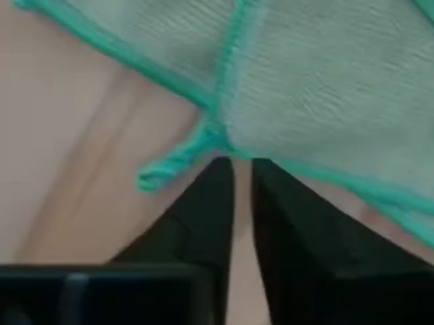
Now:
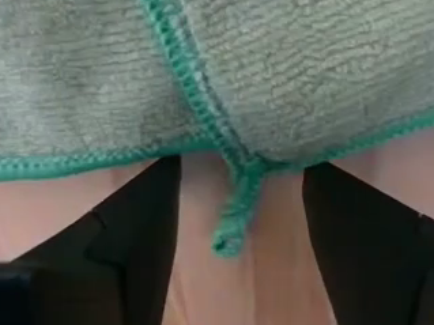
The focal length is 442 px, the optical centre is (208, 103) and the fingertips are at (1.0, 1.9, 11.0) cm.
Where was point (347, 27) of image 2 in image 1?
[332, 87]
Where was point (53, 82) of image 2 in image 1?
out of view
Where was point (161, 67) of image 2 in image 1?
[219, 32]
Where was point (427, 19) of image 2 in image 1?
[371, 114]
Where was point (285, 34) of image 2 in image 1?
[300, 65]
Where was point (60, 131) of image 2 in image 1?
[127, 22]
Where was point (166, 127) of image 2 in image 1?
[189, 68]
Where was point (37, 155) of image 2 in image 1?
[96, 25]
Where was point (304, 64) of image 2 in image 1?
[297, 89]
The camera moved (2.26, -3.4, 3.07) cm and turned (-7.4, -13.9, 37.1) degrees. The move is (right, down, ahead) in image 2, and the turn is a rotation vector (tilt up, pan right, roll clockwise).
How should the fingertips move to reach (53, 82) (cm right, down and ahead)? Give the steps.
In image 1: out of view, so can't triangulate
Depth ≈ 9.3 cm
Right of the camera = (x - centre x) · depth / focal length = (53 - 208) · 9.3 / 442 = -3.3 cm
Down from the camera = (y - centre y) · depth / focal length = (82 - 103) · 9.3 / 442 = -0.4 cm
From the fingertips = (right, down, depth) - fingertips = (-3.3, -0.4, 9.3) - (1.0, 1.9, 11.0) = (-4.3, -2.3, -1.7) cm
Between the fingers? no
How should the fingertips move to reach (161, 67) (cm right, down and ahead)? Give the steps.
In image 1: (219, 32)
Lens distortion: small
With the camera's turn undone = (219, 32) rotated by (7.4, 13.9, -37.1) degrees = (256, -53)
Parallax in y = -53 - 67 = -120 px
Pixels from centre = -53 - 103 = -156 px
Depth = (focal length · move down - pixels from centre · move ahead) / parallax = (442 · (-3.4) - (-156) · 3.07) / (-120) = (-1502.8 - (-478.92)) / (-120) = -1023.88 / (-120) = 8.5 cm
Right of the camera = (x - centre x) · depth / focal length = (161 - 208) · 8.5 / 442 = -0.9 cm
Down from the camera = (y - centre y) · depth / focal length = (67 - 103) · 8.5 / 442 = -0.7 cm
From the fingertips = (right, down, depth) - fingertips = (-0.9, -0.7, 8.5) - (1.0, 1.9, 11.0) = (-1.9, -2.6, -2.5) cm
Between the fingers? no
